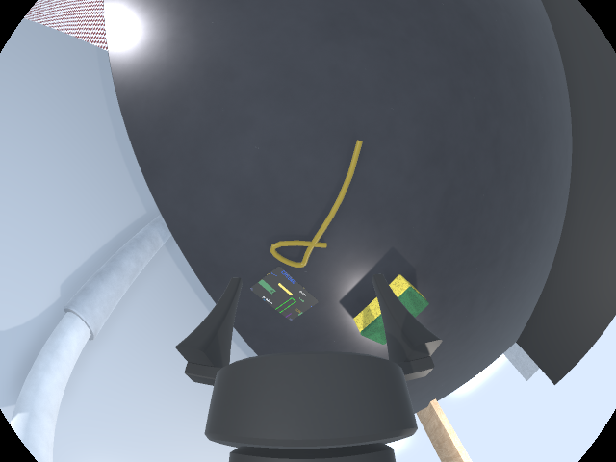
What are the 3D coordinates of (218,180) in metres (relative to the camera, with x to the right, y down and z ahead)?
(-0.096, -0.055, 0.222)

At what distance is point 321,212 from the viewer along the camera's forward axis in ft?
0.843

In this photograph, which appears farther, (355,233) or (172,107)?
(355,233)

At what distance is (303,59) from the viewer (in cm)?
18.5

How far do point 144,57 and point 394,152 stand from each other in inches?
12.64

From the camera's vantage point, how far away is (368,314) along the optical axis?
1.041ft

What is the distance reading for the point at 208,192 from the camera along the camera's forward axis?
22.4 centimetres

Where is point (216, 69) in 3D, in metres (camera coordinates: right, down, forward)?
(-0.096, -0.168, 0.174)

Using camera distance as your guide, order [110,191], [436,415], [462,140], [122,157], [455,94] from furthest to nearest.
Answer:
[436,415] → [122,157] → [110,191] → [462,140] → [455,94]

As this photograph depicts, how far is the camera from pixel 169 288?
63.2 centimetres

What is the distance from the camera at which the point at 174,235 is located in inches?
9.23

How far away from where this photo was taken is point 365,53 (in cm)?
19.0

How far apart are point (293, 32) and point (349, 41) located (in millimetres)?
64

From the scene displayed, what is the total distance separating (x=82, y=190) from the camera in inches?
13.49

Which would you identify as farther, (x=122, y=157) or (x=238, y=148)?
(x=122, y=157)

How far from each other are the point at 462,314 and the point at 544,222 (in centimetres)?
40.1

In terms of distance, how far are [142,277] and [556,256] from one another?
1.535 metres

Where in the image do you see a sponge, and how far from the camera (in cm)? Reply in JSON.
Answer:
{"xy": [372, 312], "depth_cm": 31.4}

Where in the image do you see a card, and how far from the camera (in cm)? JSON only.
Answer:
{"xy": [284, 294], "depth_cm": 29.2}
